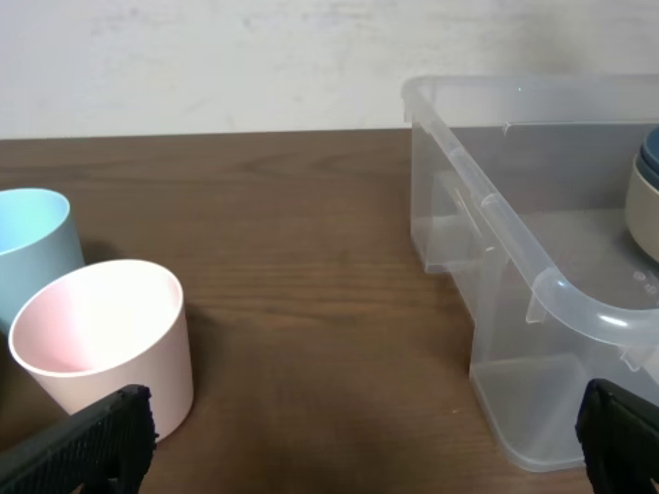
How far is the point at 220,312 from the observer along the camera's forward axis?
33.5cm

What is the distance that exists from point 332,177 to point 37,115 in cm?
37.1

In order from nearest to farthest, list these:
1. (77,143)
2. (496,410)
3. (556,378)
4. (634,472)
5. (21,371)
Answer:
(634,472)
(556,378)
(496,410)
(21,371)
(77,143)

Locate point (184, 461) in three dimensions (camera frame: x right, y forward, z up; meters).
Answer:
(-0.078, 0.246, -0.117)

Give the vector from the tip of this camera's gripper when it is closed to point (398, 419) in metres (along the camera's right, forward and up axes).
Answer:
(0.037, 0.168, -0.069)

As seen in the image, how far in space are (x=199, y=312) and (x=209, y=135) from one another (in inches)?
12.59

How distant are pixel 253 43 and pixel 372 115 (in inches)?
6.67

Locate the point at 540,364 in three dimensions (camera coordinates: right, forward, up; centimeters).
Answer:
(9.6, 19.7, -5.3)

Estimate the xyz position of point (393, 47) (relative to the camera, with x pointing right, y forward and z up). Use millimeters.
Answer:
(77, 529, 239)

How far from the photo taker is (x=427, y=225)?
351mm

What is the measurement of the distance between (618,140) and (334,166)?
11.28 inches

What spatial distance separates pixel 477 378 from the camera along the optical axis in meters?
0.274

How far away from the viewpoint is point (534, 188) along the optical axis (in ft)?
1.309

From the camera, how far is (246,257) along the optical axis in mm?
387

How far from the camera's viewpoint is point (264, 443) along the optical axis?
25.3 centimetres

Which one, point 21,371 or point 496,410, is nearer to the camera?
point 496,410

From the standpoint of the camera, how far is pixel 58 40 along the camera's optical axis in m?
0.509

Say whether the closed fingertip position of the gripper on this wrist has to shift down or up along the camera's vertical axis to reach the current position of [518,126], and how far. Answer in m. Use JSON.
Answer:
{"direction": "up", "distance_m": 0.134}

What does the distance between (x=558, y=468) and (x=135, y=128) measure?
57.0 centimetres

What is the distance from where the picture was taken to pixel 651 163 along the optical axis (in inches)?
13.18

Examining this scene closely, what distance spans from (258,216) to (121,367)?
0.251m

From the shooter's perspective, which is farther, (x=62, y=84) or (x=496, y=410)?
(x=62, y=84)

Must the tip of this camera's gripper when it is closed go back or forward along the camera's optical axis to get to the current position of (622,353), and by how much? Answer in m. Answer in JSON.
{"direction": "forward", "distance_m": 0.064}

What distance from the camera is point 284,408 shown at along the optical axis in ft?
0.890

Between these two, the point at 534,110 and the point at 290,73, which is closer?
the point at 534,110

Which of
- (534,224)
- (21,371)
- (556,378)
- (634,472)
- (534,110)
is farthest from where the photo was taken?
(534,224)

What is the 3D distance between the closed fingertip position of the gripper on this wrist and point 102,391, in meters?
0.154
